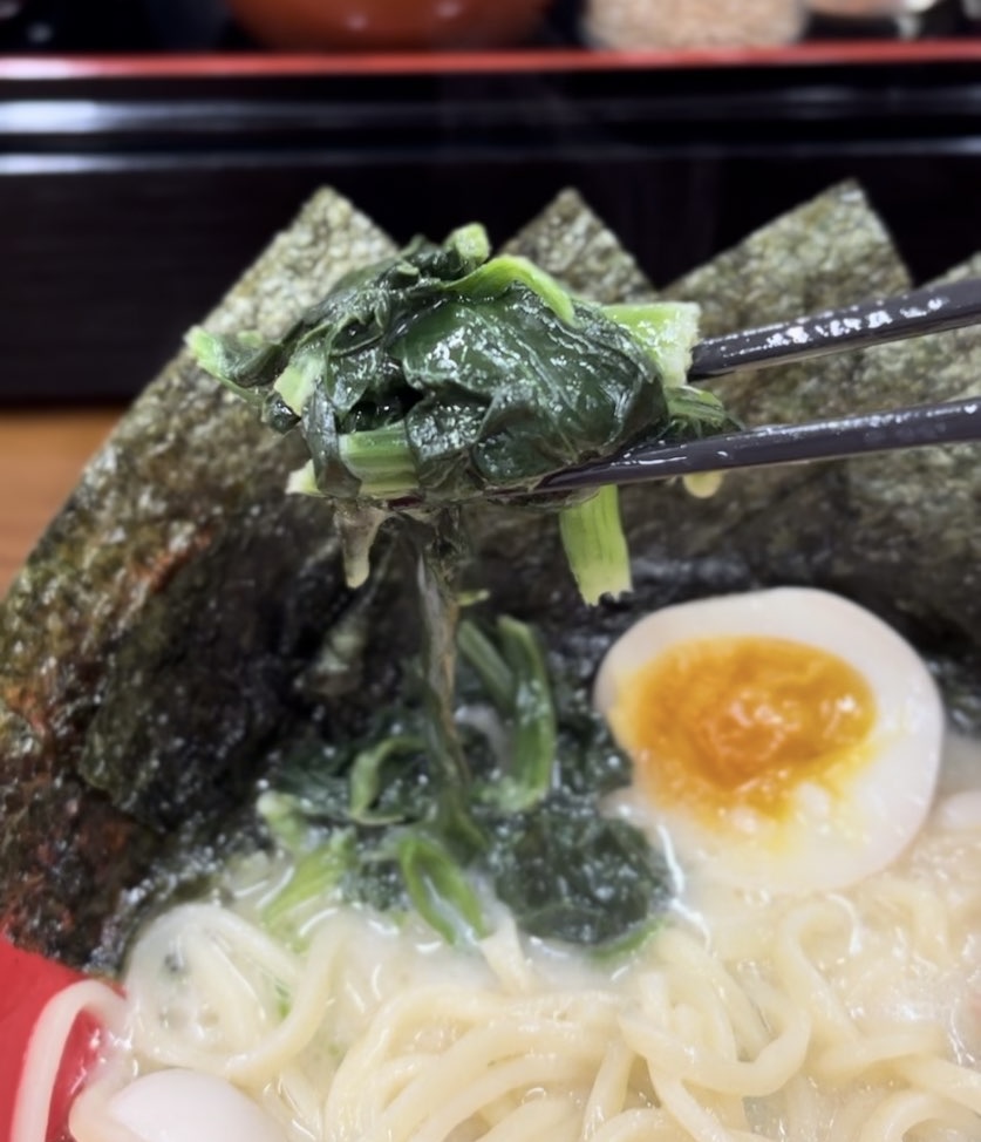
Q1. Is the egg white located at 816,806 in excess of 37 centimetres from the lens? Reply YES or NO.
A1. NO

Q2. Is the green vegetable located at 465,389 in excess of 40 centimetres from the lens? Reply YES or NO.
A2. NO

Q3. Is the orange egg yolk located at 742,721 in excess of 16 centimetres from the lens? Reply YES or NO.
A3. YES

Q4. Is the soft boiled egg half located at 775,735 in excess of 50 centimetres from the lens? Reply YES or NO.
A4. NO

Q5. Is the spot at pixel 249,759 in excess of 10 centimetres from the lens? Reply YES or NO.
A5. YES

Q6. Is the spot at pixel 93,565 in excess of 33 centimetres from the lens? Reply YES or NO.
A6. NO

